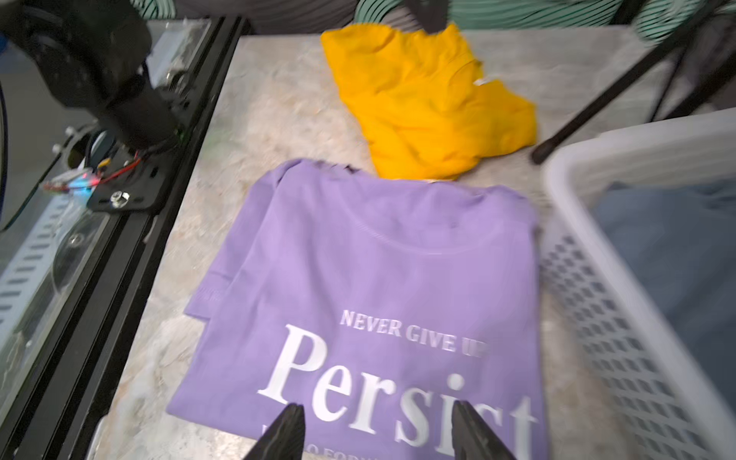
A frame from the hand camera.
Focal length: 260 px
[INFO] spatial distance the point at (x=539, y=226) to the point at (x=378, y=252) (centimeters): 15.0
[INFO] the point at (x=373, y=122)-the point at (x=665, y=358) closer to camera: point at (x=665, y=358)
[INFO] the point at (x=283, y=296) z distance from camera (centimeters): 21.6
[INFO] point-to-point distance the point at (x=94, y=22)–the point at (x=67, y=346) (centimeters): 23.7
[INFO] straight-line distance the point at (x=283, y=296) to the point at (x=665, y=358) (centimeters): 23.0
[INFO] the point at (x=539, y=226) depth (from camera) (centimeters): 23.8
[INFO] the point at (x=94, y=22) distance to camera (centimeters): 19.4
